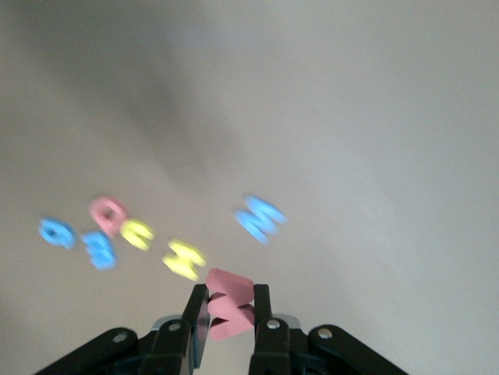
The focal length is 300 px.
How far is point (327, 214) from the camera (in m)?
0.31
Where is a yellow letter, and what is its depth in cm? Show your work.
Pixel: (136, 234)
Edge pixels: (121, 225), (151, 240)
Apparent span = √((151 - 121)² + (240 - 225)²) = 34 px
Physical span ≈ 3.5 cm
Distance = focal length · physical span / apparent span = 300 · 3.5 / 34 = 30.9 cm
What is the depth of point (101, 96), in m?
0.28
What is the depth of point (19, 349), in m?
0.37
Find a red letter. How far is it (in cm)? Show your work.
Pixel: (228, 302)
Edge pixels: (228, 271), (234, 334)
Apparent span = √((234 - 228)² + (334 - 271)²) = 63 px
Physical span ≈ 3.2 cm
Distance = focal length · physical span / apparent span = 300 · 3.2 / 63 = 15.2 cm
